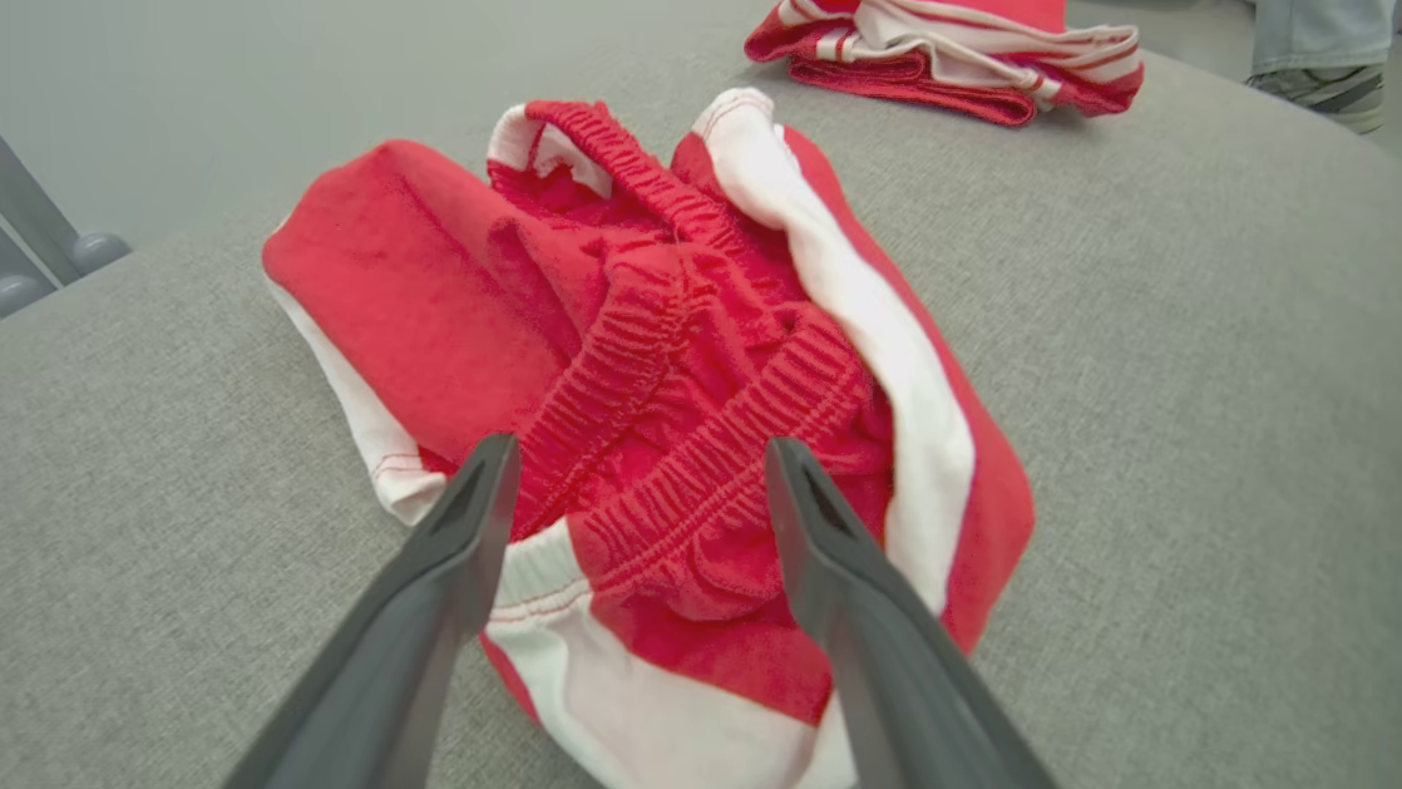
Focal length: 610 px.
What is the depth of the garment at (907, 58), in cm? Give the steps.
Real size ≈ 17.5 cm
Opposite edges: (751, 58), (1139, 58)
Size in the image = 1139 - 751 = 388 px
Depth = focal length × real size / size in the image = 610 × 17.5 / 388 = 27.5 cm
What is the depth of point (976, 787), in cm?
5.4
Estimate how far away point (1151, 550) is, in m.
0.163
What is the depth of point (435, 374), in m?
0.156
